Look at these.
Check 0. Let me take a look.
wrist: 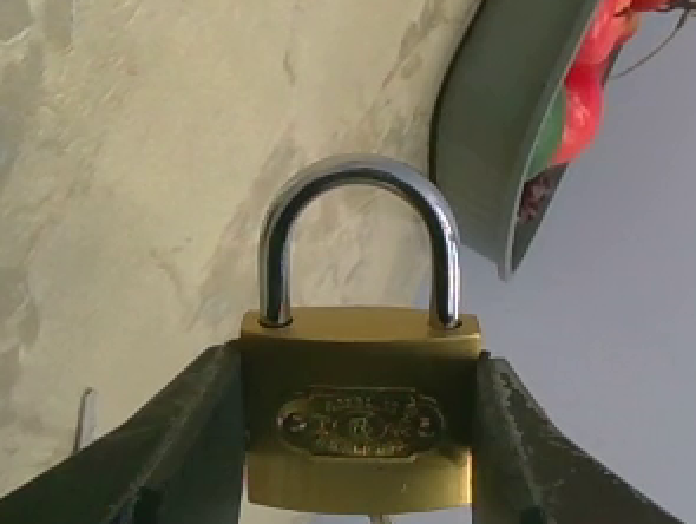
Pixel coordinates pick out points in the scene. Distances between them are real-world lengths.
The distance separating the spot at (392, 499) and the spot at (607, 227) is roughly 63.1 centimeters.
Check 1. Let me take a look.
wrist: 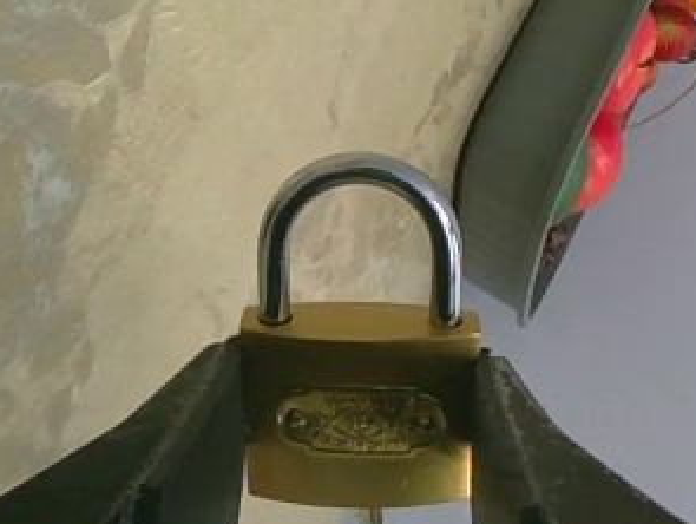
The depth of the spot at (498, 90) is 51.2 centimeters.
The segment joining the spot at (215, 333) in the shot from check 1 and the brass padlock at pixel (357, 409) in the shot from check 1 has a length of 17.0 centimeters.
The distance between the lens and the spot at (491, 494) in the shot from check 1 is 9.0 centimeters.
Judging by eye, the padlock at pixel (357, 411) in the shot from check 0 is 14.3 centimeters from the camera.
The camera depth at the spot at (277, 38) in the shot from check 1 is 25.5 centimeters.
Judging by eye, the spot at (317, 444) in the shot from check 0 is 14.6 centimeters from the camera.
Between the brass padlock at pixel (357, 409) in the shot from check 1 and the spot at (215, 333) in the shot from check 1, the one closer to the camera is the brass padlock at pixel (357, 409) in the shot from check 1.
